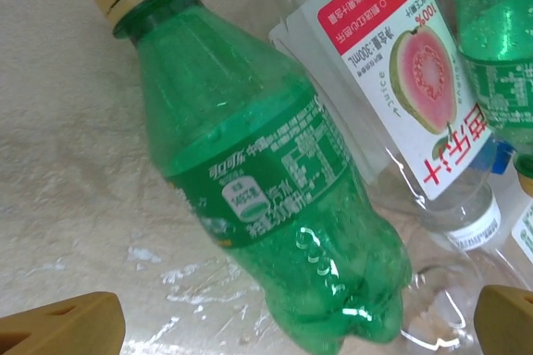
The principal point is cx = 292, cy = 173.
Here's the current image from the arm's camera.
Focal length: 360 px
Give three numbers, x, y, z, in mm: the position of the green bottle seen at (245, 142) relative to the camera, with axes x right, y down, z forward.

(-13, -9, 102)

